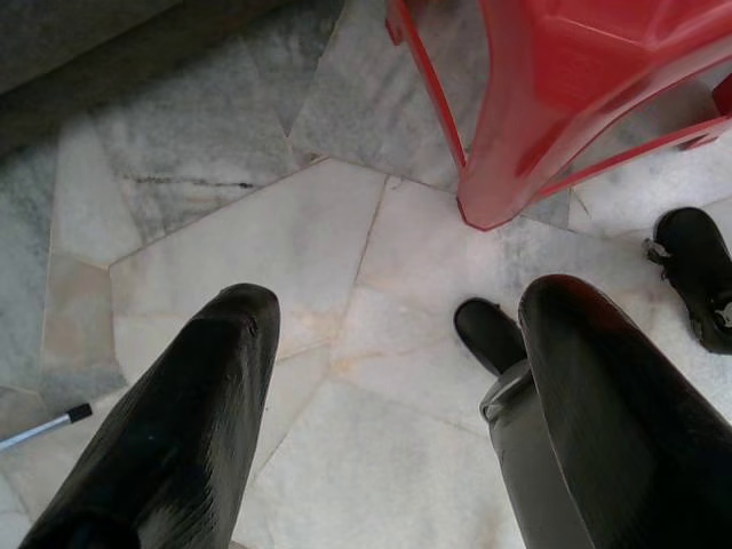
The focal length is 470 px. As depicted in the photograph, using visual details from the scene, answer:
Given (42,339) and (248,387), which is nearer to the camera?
(248,387)

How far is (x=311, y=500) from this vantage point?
0.690 metres

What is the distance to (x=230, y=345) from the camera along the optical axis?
0.241 feet

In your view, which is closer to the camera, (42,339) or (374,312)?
(374,312)

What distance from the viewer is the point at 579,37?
19.3 centimetres

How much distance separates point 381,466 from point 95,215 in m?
0.581

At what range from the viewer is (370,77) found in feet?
2.084

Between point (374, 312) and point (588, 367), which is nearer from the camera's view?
point (588, 367)

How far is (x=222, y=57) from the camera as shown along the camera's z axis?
0.667 m

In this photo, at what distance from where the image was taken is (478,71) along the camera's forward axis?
616 millimetres

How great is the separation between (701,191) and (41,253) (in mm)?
966

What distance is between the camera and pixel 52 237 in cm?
73.9

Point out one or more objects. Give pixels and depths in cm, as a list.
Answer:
- red stool (549,103): 22.4 cm

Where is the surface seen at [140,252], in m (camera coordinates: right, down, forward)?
(-0.351, -0.037, 0.713)

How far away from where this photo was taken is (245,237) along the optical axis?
0.682 m

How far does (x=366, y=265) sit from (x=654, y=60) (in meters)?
0.490

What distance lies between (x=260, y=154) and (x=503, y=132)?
0.448 metres

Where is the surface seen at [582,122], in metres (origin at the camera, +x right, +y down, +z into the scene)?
(0.107, -0.076, 0.229)
